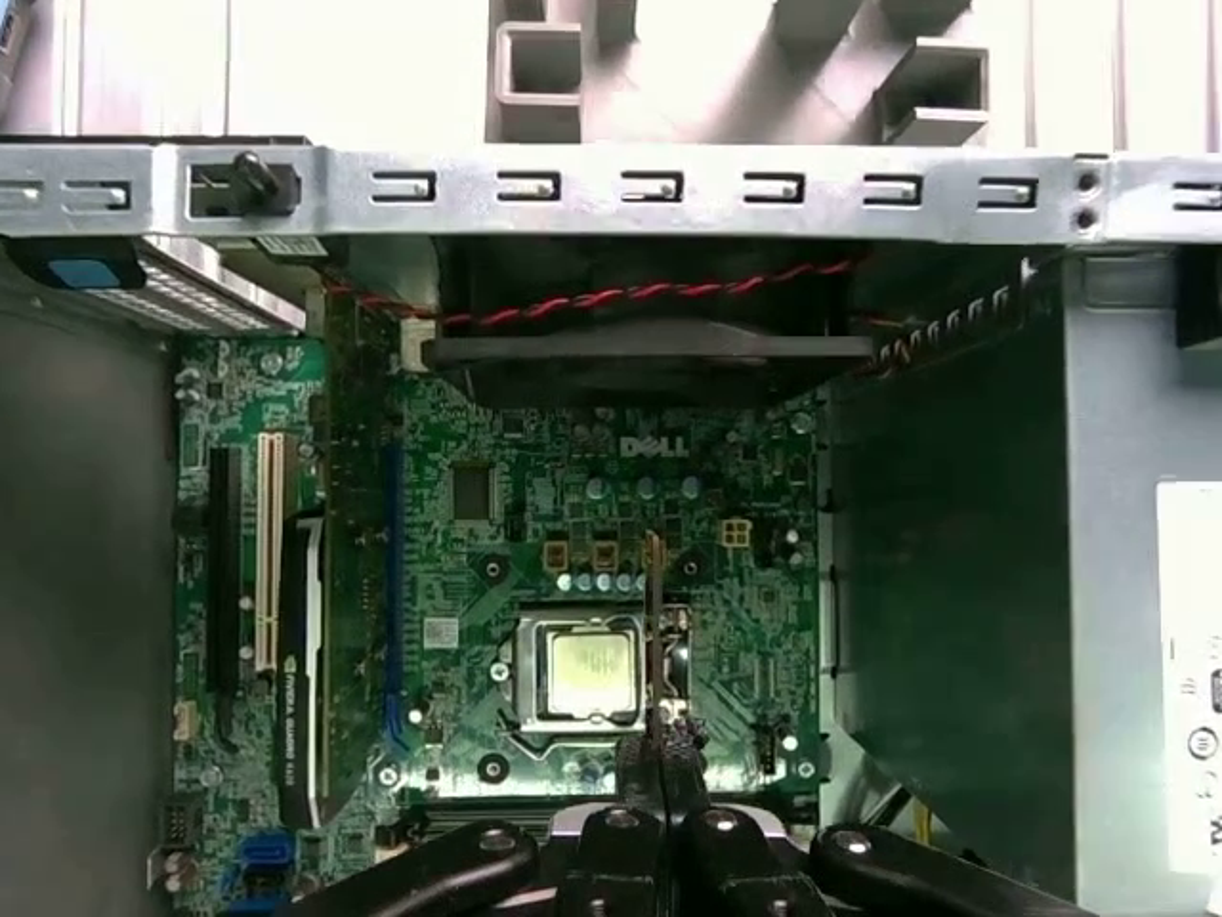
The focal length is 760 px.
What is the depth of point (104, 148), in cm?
13.2
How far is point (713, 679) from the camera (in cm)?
29.0
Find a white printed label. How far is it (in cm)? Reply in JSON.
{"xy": [1190, 505], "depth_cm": 15.2}
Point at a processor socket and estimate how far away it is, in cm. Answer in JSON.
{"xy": [579, 658], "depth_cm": 28.2}
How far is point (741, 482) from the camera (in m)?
0.293
